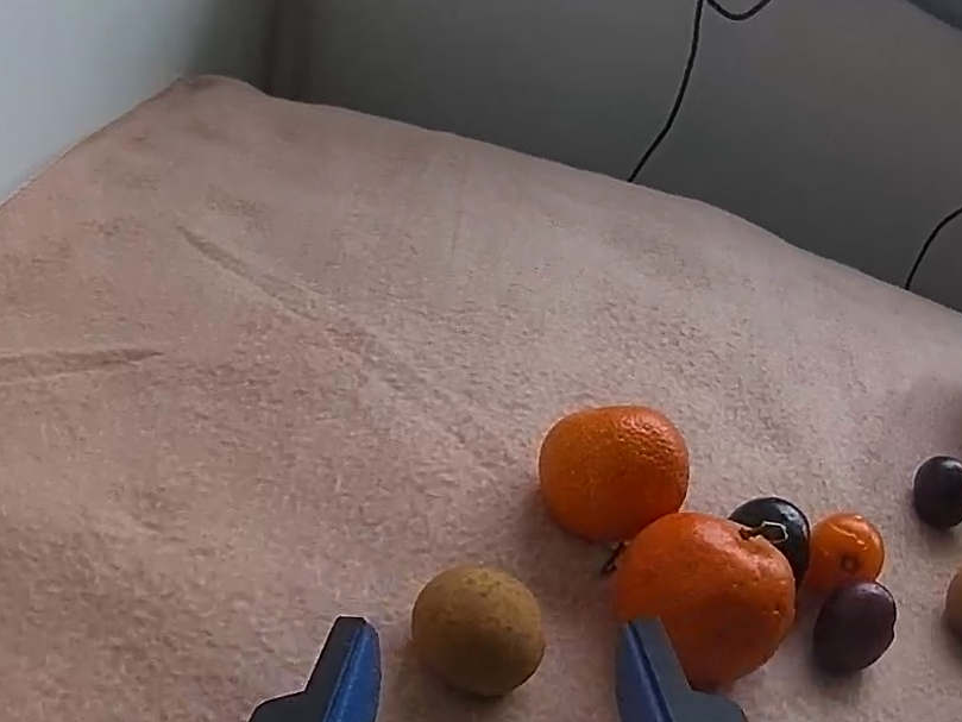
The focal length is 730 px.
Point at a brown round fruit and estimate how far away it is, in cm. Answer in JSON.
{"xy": [478, 631], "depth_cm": 13.3}
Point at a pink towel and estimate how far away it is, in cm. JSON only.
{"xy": [98, 432], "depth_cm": 16.3}
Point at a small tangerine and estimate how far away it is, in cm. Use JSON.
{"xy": [847, 551], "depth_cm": 17.8}
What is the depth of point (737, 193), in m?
0.476
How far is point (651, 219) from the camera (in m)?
0.321
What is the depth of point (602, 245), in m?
0.291
